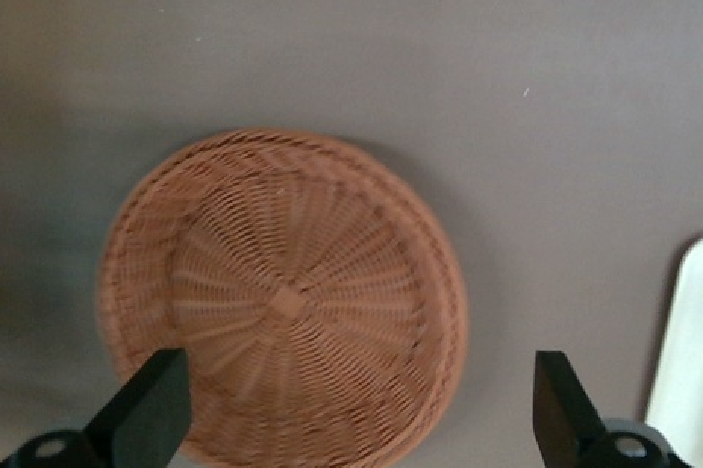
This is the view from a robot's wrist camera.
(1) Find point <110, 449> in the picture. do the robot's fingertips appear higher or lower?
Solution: The robot's fingertips are higher in the picture.
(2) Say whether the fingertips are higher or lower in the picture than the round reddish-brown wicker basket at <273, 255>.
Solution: The fingertips are lower in the picture.
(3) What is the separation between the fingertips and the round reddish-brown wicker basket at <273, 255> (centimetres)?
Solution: Around 33.7 centimetres to the round reddish-brown wicker basket at <273, 255>.
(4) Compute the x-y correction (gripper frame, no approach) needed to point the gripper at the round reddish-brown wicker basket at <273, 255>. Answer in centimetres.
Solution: Aligning the claw with the round reddish-brown wicker basket at <273, 255> in gripper coordinates takes 9.9 centimetres left and 7.2 centimetres down.
